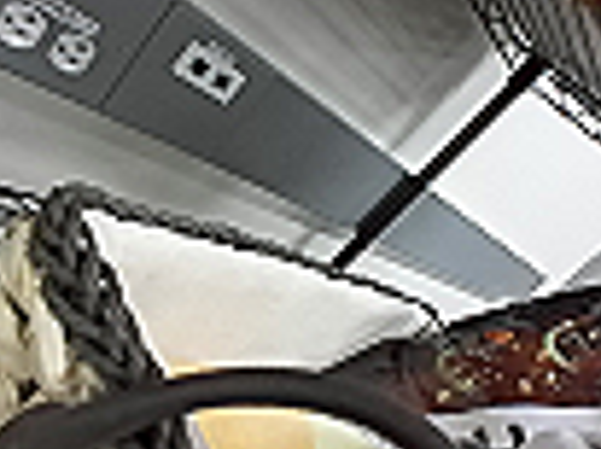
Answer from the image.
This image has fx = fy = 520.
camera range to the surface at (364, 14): 23.8 in
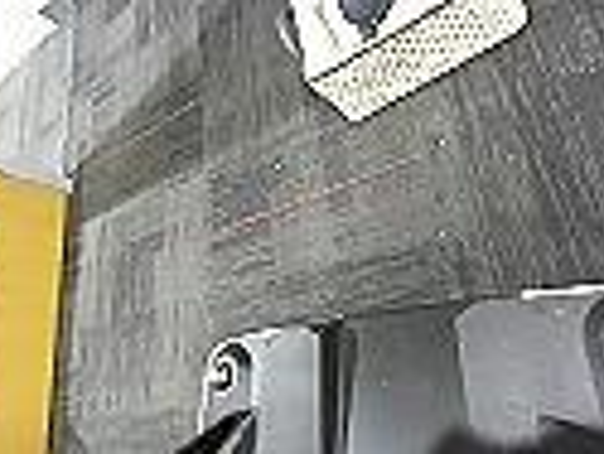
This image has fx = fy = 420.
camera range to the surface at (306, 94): 41.8 in
